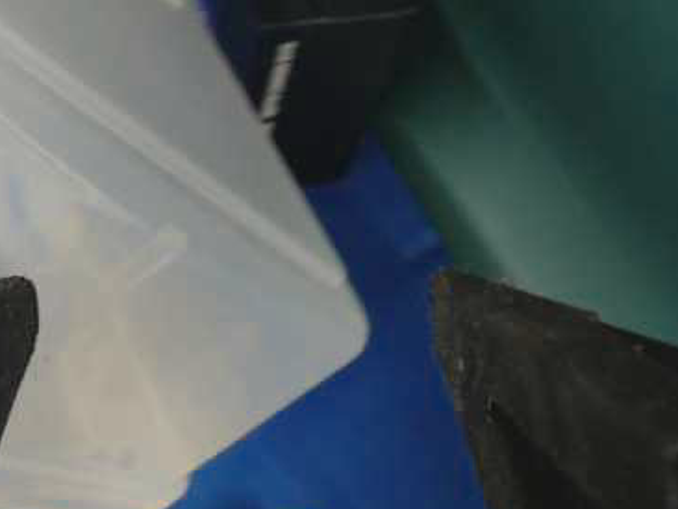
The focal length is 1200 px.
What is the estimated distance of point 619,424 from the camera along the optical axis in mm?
97

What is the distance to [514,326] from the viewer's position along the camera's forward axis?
124mm

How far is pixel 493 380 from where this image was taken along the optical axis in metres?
0.130

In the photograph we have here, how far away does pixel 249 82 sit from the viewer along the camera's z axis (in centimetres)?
34.0

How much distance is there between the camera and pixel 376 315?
38.2cm

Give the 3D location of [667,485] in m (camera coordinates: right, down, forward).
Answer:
(0.023, 0.017, 0.088)

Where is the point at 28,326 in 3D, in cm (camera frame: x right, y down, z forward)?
(-4.0, 0.9, 15.2)

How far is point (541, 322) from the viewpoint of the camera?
0.125m

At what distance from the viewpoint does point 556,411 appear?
111 millimetres

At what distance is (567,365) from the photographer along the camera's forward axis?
0.111 metres

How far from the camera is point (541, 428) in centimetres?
11.5

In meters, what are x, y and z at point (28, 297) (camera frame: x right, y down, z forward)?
(-0.039, 0.005, 0.149)
